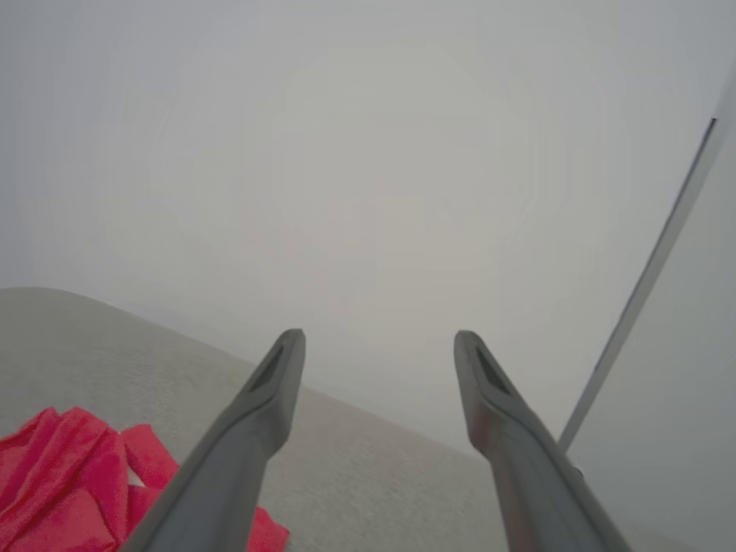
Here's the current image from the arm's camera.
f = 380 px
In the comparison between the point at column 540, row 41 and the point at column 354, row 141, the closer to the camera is the point at column 540, row 41.
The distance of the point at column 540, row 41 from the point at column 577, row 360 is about 41.3 cm.
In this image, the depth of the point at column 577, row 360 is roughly 51.4 cm.
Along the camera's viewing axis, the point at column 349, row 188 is 55.0 cm out.
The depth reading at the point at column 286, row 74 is 53.7 cm.
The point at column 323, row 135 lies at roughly 54.3 cm from the camera.
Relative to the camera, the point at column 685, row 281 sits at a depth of 45.4 cm.
